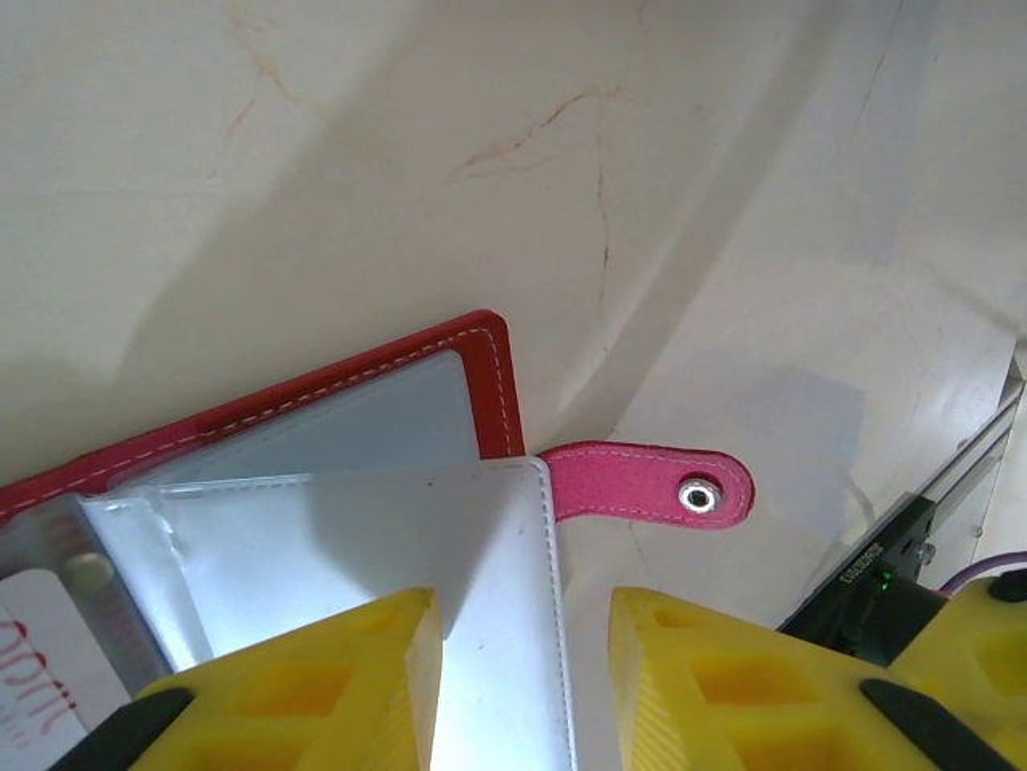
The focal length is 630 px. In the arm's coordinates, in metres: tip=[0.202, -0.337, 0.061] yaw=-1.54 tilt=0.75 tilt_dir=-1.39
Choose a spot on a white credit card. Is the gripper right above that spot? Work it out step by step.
White credit card: pixel (61, 689)
Spot straight below the gripper: (524, 619)
Gap right in the image ≈ -0.053 m
Gap up in the image ≈ -0.003 m
Image right, in the arm's axes = (cos(yaw), sin(yaw)) = (cos(-1.54), sin(-1.54)) = (0.031, -1.000)
Image up, in the arm's axes = (-sin(yaw), cos(yaw)) = (1.000, 0.031)
Move = gap right × image right + gap up × image up = -0.053 × (0.031, -1.000) + (-0.003) × (1.000, 0.031) = (-0.005, 0.053) m
New position = tip + move = (0.202, -0.337) + (-0.005, 0.053) = (0.197, -0.284) m
Length of the move = √((-0.005)² + 0.053²) = 0.053 m
Lined up (within 0.02 m)? 0.053 ≥ 0.02, so no
